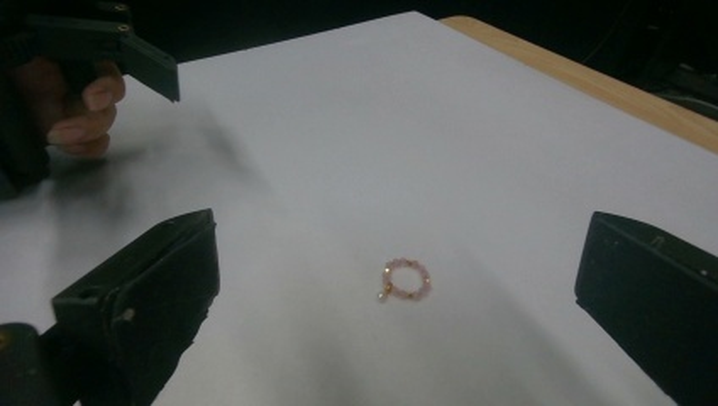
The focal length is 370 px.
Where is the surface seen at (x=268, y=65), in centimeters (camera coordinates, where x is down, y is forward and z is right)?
(-15.2, 40.4, -9.9)

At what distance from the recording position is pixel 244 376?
6.81 inches

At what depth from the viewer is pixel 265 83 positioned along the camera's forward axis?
0.373 m

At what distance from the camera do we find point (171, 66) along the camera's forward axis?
0.205 metres

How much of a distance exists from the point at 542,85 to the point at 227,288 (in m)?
0.348

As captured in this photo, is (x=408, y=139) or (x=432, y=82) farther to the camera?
(x=432, y=82)

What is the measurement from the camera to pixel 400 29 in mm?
473

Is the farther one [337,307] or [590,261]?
[337,307]

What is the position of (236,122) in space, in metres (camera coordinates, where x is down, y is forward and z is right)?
(-0.070, 0.324, -0.108)

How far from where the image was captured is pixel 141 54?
0.670ft

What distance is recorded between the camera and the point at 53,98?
9.27 inches

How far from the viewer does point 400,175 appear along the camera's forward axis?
274 mm

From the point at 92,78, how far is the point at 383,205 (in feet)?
0.654

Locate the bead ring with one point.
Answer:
(405, 279)

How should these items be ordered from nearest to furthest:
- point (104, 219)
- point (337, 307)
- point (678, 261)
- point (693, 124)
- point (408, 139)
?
point (678, 261) → point (337, 307) → point (104, 219) → point (408, 139) → point (693, 124)

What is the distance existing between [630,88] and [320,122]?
350 millimetres

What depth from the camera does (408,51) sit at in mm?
426

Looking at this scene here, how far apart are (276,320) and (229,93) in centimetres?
25.0
